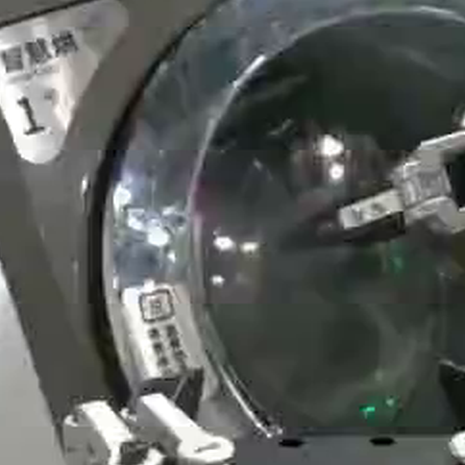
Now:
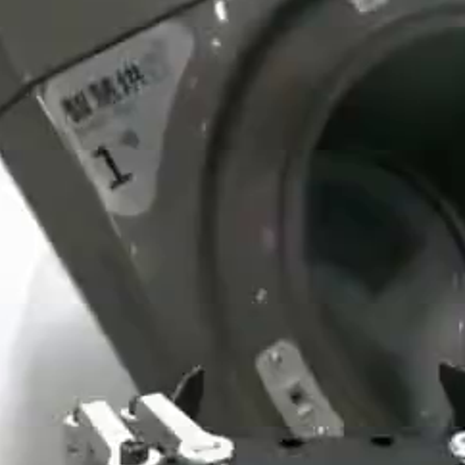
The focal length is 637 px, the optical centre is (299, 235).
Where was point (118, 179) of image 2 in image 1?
[32, 128]
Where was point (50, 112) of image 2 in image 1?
out of view
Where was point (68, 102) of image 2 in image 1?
[4, 54]
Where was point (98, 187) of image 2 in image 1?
[14, 131]
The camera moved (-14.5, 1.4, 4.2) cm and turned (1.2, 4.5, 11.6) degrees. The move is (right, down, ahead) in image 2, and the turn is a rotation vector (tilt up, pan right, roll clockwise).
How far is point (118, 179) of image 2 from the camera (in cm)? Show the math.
Same point in image 1: (32, 128)
Lens distortion: small
With the camera's turn undone = (32, 128) rotated by (-1.2, -4.5, -11.6) degrees = (-43, 201)
Disparity in x = -43 - 118 = -161 px
Pixels from centre = -43 - 299 = -342 px
Depth = (focal length · move right - pixels from centre · move ahead) / disparity = (637 · (-14.5) - (-342) · 4.2) / (-161) = (-9236.5 - (-1436.4)) / (-161) = -7800.1 / (-161) = 48.4 cm
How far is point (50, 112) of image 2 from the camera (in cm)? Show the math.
Same point in image 1: out of view, so can't triangulate
Estimated depth ≈ 48.4 cm
